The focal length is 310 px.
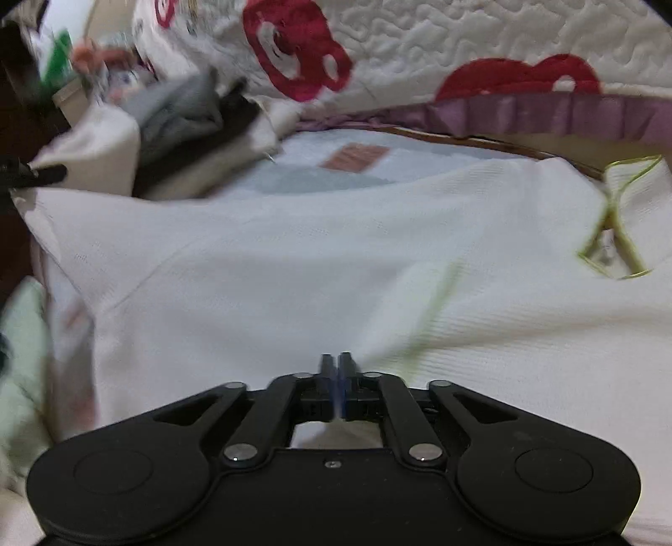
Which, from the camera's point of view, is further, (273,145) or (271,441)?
(273,145)

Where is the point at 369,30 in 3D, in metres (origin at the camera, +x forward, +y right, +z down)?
(0.277, 0.044, -0.319)

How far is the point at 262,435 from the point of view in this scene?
6.3 centimetres

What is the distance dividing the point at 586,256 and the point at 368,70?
338 mm

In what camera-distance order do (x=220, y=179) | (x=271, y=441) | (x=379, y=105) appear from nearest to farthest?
(x=271, y=441) → (x=379, y=105) → (x=220, y=179)

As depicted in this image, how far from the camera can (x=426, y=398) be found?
0.084 m

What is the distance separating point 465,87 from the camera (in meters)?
0.263

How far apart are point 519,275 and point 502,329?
0.041 metres

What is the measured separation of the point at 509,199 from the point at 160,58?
0.884m

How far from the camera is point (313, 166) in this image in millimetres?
356

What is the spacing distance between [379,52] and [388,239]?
0.281 metres

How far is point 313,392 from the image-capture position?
0.097 metres

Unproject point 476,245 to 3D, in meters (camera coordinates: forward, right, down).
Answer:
(0.182, 0.091, -0.030)

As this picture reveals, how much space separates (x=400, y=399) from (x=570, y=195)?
20.3 cm

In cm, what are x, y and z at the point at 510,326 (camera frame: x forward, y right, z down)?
(13.5, 8.8, 1.6)

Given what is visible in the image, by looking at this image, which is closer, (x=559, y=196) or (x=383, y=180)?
(x=559, y=196)

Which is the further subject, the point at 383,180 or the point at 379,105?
the point at 379,105

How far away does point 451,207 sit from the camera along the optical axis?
0.685ft

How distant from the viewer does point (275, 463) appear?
55 millimetres

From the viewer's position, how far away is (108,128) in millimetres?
272

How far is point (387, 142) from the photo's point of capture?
350 mm

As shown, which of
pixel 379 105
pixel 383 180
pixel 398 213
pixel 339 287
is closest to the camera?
pixel 339 287

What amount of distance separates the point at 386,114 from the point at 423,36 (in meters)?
0.132
